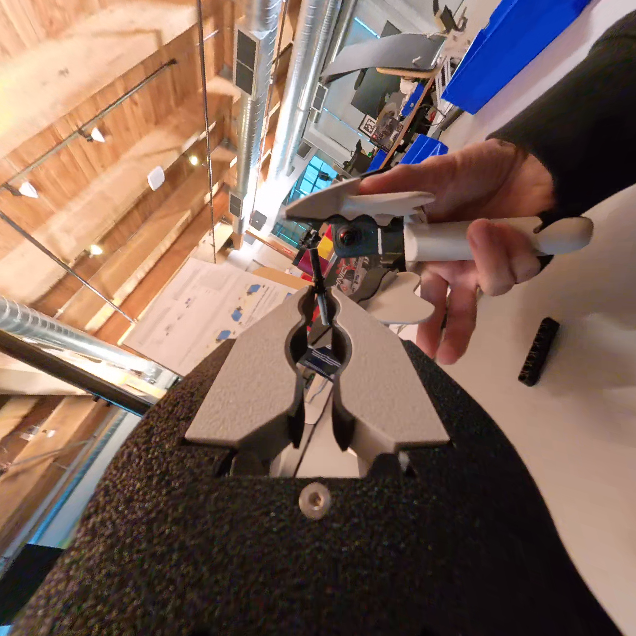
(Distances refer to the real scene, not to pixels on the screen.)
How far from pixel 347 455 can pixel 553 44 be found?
0.814 meters

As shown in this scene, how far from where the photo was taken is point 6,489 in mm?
4337

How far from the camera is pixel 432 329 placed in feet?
0.634

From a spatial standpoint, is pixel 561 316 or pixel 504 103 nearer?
pixel 561 316

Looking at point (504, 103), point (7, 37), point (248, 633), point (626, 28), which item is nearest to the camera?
point (248, 633)

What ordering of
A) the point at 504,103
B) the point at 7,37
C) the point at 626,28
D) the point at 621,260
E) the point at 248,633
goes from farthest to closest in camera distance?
the point at 7,37, the point at 504,103, the point at 621,260, the point at 626,28, the point at 248,633

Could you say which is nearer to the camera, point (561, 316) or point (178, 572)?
point (178, 572)

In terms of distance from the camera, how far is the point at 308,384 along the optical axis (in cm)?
77.9

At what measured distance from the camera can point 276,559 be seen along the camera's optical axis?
43 millimetres

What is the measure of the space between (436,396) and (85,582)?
80 mm

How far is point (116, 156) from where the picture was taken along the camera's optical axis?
3.212 m

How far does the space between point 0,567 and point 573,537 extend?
27.097ft

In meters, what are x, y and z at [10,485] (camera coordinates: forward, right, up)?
(4.371, -5.039, -2.738)

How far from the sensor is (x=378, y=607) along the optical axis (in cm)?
3.9

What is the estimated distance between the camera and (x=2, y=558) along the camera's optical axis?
4.619m

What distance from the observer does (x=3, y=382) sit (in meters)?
2.577

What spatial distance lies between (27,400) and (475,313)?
5.972 metres

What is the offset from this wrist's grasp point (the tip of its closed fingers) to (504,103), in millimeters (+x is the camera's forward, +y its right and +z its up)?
(399, 386, 430)

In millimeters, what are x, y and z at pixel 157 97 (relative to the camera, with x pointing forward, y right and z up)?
(3295, -1982, 2727)

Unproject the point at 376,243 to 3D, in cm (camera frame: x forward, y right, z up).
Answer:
(26.6, 5.9, 7.4)

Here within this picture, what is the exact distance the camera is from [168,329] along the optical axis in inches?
25.27

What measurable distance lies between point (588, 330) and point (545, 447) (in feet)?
0.280

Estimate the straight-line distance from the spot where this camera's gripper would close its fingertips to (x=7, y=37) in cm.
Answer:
336.5

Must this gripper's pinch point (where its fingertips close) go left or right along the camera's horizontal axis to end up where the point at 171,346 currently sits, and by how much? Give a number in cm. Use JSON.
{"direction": "left", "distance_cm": 33.6}

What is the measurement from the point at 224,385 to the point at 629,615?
19.1cm

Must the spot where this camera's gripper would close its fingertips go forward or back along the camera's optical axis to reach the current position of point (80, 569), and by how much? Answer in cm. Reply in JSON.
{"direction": "back", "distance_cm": 10.8}
